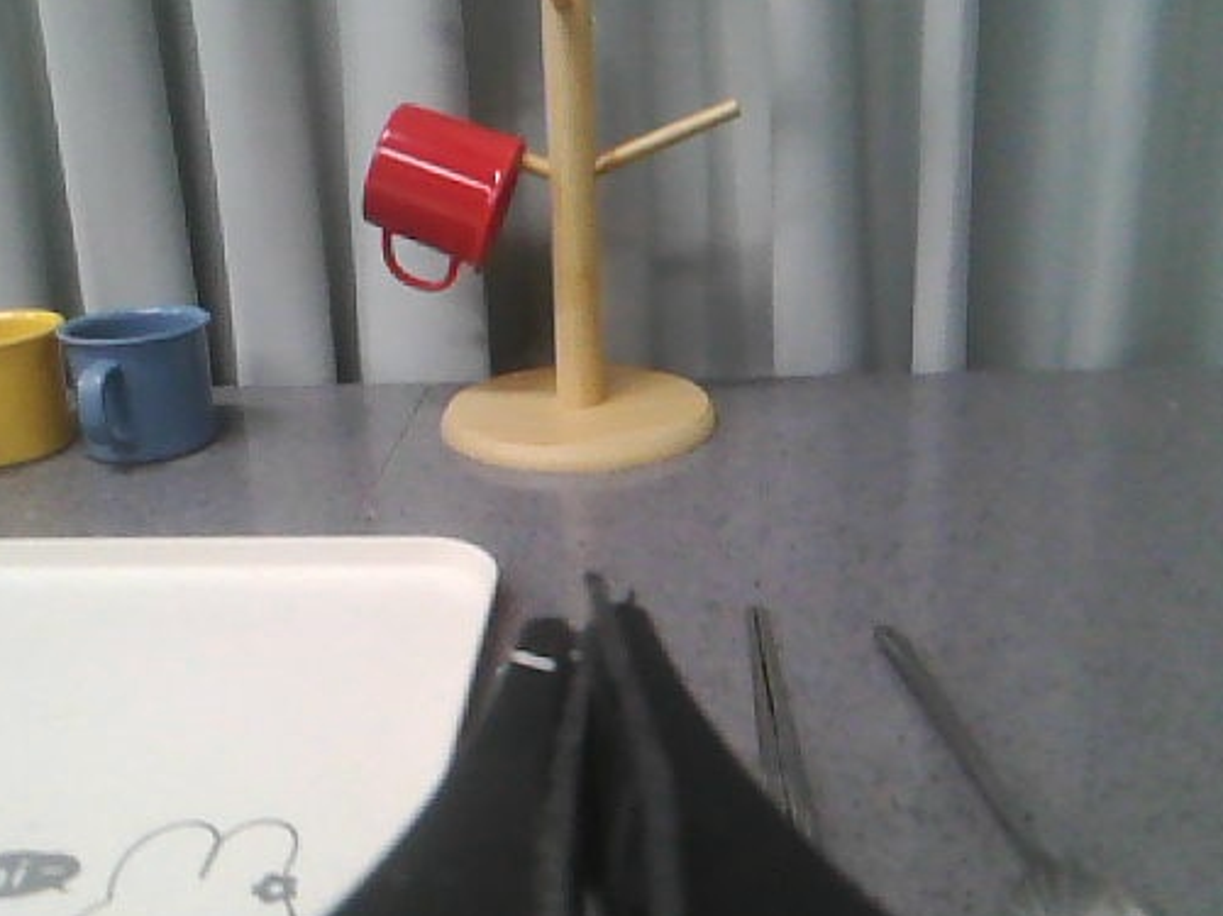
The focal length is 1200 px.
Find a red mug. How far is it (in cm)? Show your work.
Pixel: (443, 172)
Edge pixels: (367, 180), (502, 223)
Span in the image = √((502 - 367)² + (223 - 180)²) = 142 px
Actual span ≈ 7.1 cm
Depth = focal length · actual span / span in the image = 1200 · 7.1 / 142 = 60.0 cm
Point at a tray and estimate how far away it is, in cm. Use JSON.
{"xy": [101, 763], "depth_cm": 36.7}
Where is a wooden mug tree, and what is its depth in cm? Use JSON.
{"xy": [579, 414], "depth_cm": 63.9}
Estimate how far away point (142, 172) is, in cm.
69.3
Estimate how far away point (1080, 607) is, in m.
0.44
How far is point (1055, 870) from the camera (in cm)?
31.0
